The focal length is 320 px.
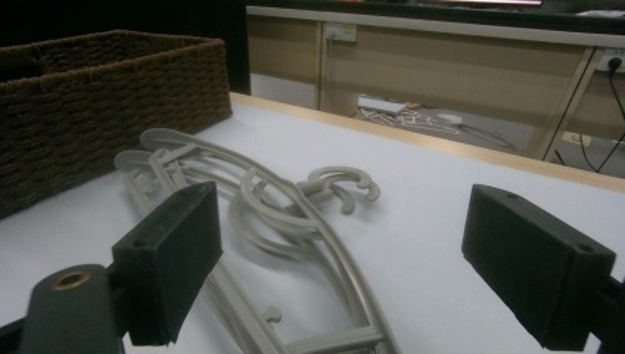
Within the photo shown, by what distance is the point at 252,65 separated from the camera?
202.5cm

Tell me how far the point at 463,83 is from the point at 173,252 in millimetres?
1613

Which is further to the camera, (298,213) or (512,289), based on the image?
(298,213)

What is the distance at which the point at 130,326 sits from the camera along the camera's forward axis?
0.226 feet

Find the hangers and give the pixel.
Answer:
(288, 213)

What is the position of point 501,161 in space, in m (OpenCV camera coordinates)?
(0.274, -0.022, 0.460)

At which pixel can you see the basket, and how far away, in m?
(81,111), 0.346 m

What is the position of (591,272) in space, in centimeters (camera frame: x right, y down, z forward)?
(5.8, 2.0, 6.6)

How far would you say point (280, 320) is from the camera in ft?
0.741

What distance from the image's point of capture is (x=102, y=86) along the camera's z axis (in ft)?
1.170

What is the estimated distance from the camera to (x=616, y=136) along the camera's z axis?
1.217m

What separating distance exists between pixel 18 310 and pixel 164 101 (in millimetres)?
282

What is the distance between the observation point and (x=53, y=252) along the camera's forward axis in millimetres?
275

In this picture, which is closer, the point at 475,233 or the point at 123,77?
the point at 475,233

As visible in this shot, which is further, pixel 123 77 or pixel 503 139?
pixel 503 139

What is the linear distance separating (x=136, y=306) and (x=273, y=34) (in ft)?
6.428

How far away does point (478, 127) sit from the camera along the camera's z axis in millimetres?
2021

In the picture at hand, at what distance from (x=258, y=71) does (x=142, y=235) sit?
6.847 feet

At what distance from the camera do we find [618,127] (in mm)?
1204
